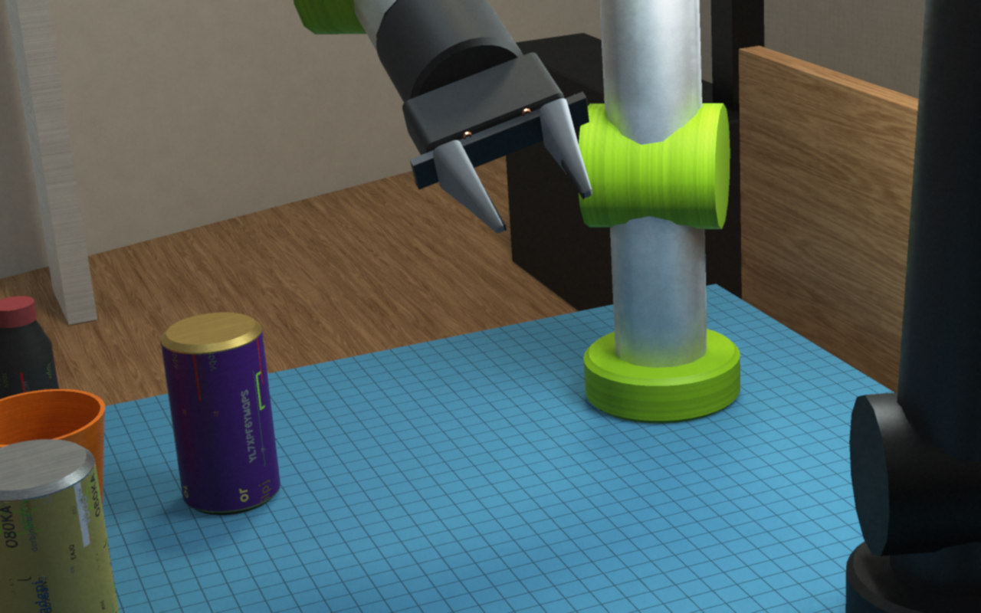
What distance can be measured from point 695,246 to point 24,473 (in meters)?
0.50

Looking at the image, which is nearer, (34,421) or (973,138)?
(973,138)

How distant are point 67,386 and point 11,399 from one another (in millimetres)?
2027

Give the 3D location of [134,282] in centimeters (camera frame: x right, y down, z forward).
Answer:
(-76.0, -5.2, 362.4)

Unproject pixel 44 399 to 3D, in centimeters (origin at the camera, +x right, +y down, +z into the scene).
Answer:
(-29.7, 6.2, 112.8)

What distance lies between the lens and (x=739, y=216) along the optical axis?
9.181ft

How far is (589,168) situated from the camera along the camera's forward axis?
3.854ft

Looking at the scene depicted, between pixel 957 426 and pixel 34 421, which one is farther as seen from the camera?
pixel 34 421

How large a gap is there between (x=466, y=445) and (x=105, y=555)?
1.017 feet

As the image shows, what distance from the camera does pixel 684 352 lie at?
122.4 cm

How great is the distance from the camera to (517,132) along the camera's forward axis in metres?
0.90

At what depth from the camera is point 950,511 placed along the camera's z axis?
2.865 feet

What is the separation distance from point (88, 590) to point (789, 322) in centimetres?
69.3

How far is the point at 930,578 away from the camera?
0.91 meters

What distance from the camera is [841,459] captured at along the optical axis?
3.757 ft

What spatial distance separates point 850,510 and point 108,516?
487 mm

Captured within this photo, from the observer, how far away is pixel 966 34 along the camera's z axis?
765mm

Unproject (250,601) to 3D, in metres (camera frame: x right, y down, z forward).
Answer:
(-0.144, 0.177, 1.016)

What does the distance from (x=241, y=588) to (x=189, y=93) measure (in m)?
2.96

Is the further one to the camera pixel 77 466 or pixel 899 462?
pixel 77 466

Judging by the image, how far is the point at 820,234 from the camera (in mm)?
1363

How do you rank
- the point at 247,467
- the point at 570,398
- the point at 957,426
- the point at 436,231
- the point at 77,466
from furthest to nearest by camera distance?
1. the point at 436,231
2. the point at 570,398
3. the point at 247,467
4. the point at 77,466
5. the point at 957,426

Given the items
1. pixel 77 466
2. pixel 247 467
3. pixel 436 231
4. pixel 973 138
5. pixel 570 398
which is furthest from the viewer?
pixel 436 231
